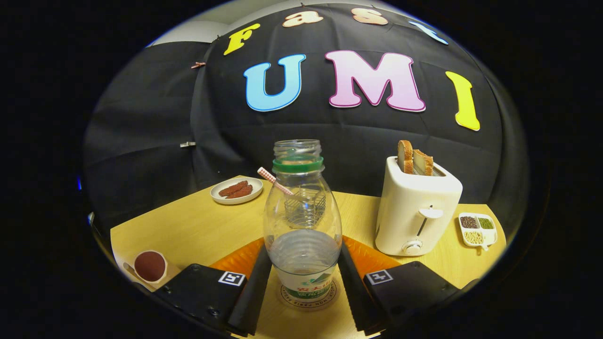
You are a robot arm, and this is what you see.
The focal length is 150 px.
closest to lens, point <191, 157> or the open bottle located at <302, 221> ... the open bottle located at <302, 221>
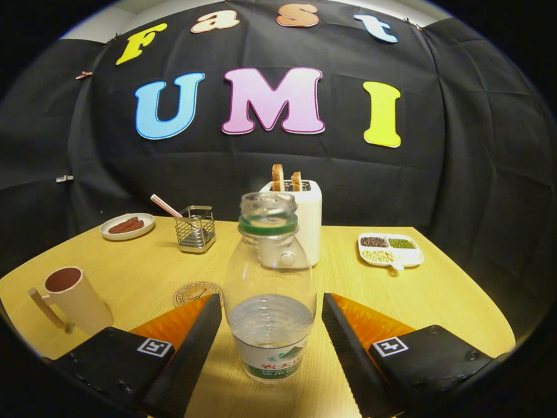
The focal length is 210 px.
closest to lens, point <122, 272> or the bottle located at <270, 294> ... the bottle located at <270, 294>
